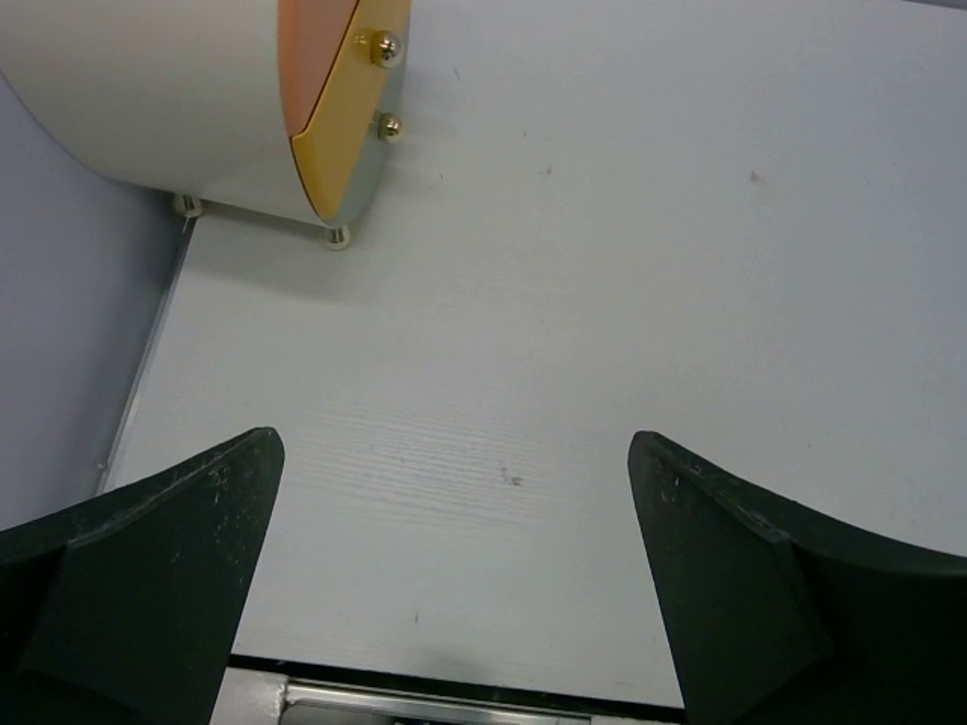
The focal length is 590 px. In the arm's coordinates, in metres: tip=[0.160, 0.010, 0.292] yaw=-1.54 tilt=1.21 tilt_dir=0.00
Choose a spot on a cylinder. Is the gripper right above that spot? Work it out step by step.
Cylinder: at (182, 106)
Spot straight below the gripper: (443, 522)
Gap right in the picture ≈ -0.138 m
Gap up in the picture ≈ 0.189 m
Picture right, in the arm's axes = (cos(yaw), sin(yaw)) = (cos(-1.54), sin(-1.54)) = (0.031, -1.000)
Picture up, in the arm's axes = (-sin(yaw), cos(yaw)) = (1.000, 0.031)
Move = gap right × picture right + gap up × picture up = -0.138 × (0.031, -1.000) + 0.189 × (1.000, 0.031) = (0.185, 0.144) m
New position = tip + move = (0.160, 0.010) + (0.185, 0.144) = (0.345, 0.154) m
Length of the move = √(0.185² + 0.144²) = 0.234 m
Lined up (within 0.02 m)? 0.234 ≥ 0.02, so no
